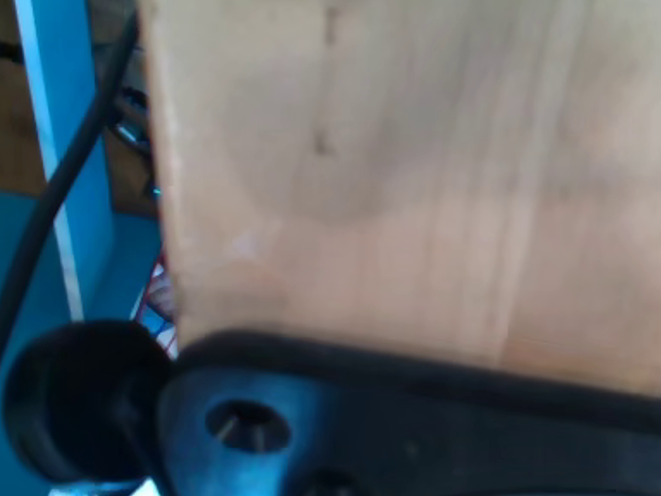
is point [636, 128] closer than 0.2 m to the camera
Yes
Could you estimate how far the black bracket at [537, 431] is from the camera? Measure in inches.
That's 5.3 in.
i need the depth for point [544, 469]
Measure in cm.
Approximately 13.9 cm.
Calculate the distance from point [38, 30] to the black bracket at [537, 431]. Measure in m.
Close to 0.878 m.
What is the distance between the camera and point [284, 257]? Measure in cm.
Depth: 12.8 cm.
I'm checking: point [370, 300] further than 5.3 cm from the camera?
Yes
